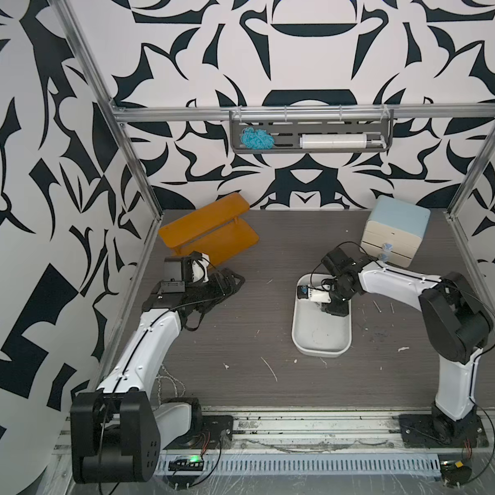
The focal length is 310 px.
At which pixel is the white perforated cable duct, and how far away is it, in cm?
(221, 466), 71.1 cm
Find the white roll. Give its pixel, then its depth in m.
(307, 141), 0.916 m
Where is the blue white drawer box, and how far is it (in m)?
(394, 232), 0.968 m
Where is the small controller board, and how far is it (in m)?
(195, 463), 0.733 m
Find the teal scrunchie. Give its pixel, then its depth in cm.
(258, 139), 91.9 cm
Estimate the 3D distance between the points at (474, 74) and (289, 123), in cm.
53.0
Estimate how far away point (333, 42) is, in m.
0.81
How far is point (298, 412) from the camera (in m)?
0.79
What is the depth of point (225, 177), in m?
1.15
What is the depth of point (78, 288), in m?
0.83
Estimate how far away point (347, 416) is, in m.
0.78
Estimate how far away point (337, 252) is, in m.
0.80
